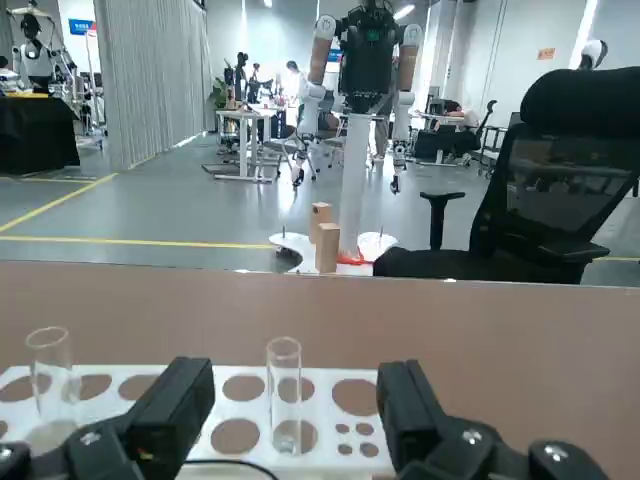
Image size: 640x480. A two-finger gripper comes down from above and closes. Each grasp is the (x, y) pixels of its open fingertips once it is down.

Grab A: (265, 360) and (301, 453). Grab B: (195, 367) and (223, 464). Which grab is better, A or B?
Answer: A

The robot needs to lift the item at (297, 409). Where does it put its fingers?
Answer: [[241, 399], [323, 400]]

